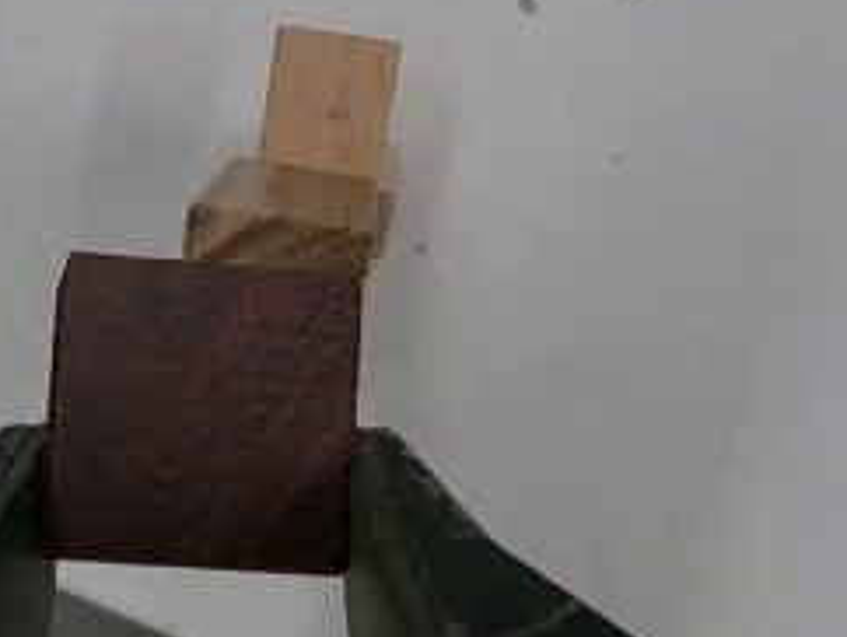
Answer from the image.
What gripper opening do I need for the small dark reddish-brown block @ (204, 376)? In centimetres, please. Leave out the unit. 2.9
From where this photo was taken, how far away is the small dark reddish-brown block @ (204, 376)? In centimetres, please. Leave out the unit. 13.0
